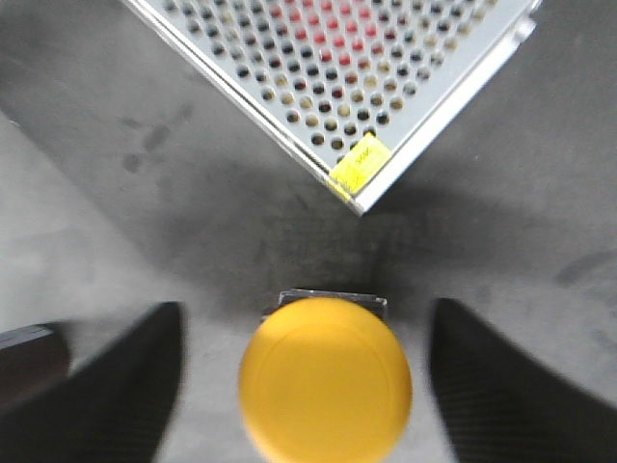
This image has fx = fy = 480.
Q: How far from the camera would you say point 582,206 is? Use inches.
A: Approximately 7.0 in.
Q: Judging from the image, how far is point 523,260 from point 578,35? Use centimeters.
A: Approximately 8.8 cm.
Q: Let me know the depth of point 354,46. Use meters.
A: Approximately 0.149 m.
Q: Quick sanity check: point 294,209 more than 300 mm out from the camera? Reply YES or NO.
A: NO.
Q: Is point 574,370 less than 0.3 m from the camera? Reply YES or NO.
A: YES.
